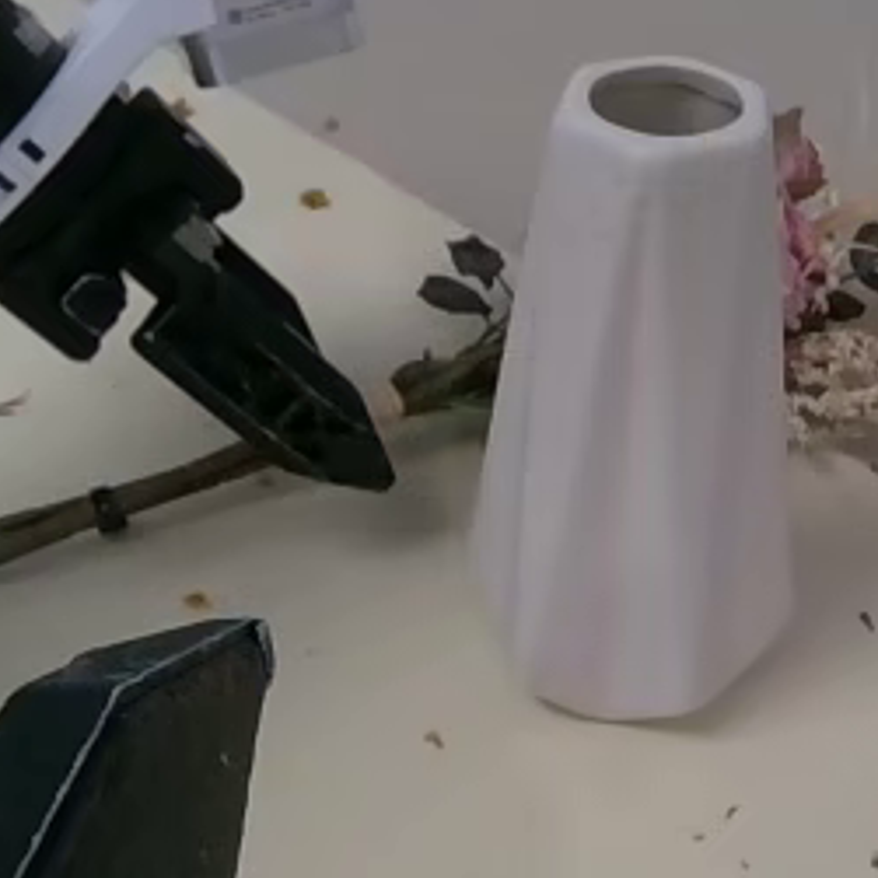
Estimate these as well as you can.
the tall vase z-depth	305 millimetres
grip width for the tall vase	61 millimetres
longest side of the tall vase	150 millimetres
